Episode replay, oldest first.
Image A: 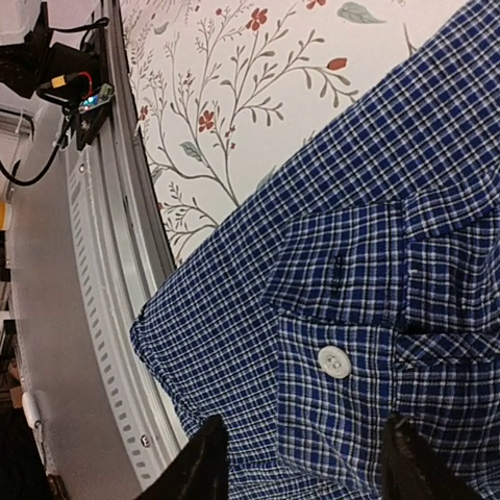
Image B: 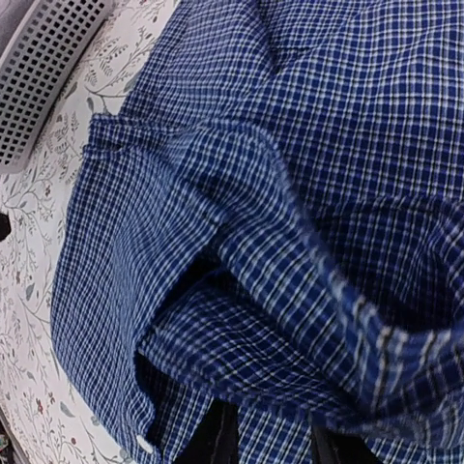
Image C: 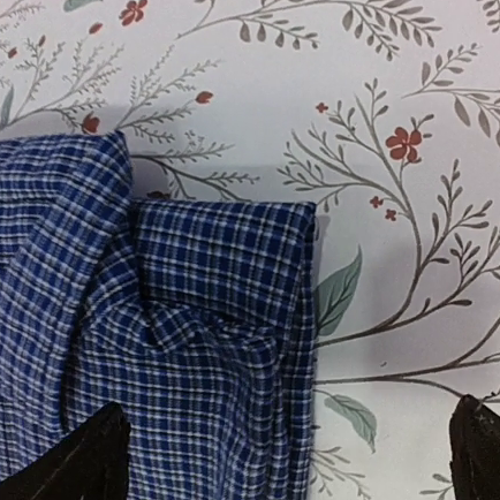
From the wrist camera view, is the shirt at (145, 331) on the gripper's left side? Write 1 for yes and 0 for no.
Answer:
1
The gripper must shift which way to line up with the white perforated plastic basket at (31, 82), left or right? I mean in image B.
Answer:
Hmm, left.
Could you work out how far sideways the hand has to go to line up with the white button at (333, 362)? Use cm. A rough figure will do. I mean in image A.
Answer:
My estimate is 1 cm to the right.
